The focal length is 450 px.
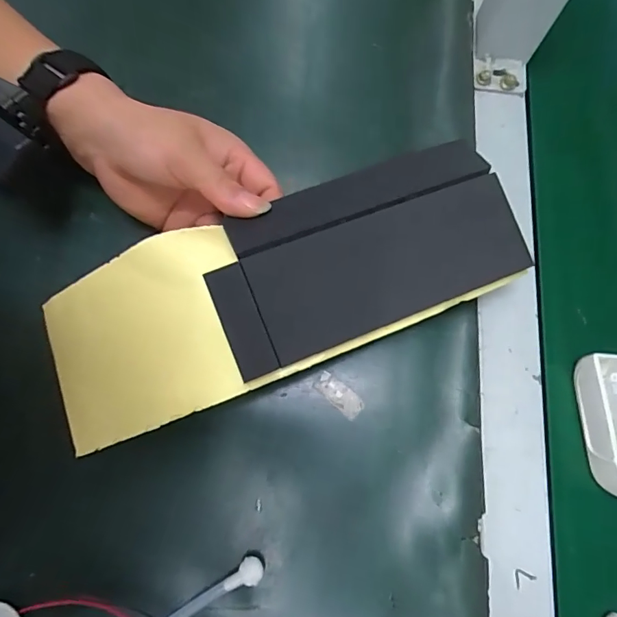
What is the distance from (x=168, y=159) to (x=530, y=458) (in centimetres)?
27.5

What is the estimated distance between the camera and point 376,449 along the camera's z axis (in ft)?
0.897

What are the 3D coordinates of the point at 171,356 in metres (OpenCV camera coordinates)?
(-0.075, 0.026, 0.245)

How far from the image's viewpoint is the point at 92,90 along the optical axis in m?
0.257

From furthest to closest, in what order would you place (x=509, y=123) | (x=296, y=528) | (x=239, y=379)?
1. (x=509, y=123)
2. (x=296, y=528)
3. (x=239, y=379)

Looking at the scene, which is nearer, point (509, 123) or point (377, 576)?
point (377, 576)

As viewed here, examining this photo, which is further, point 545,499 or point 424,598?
point 545,499

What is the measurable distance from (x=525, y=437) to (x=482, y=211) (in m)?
0.142

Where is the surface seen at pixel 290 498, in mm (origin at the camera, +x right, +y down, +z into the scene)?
(-11, 113, 267)

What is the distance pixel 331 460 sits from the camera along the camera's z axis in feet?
0.894

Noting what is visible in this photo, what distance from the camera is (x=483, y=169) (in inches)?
10.44

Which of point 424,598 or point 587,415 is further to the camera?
point 587,415

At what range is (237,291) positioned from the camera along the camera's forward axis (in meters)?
0.234

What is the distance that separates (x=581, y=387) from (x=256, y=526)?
215 mm

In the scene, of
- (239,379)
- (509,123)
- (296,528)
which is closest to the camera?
(239,379)

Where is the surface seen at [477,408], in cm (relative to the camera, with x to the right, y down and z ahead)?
(10.4, 6.1, 27.5)

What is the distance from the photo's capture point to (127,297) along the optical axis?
0.257 meters

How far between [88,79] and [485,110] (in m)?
0.274

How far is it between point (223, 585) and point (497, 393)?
0.196 m

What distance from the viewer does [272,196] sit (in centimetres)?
26.3

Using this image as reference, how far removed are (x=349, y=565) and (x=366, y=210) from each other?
199 millimetres

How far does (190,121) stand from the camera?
251 mm

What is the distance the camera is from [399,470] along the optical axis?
0.268 meters
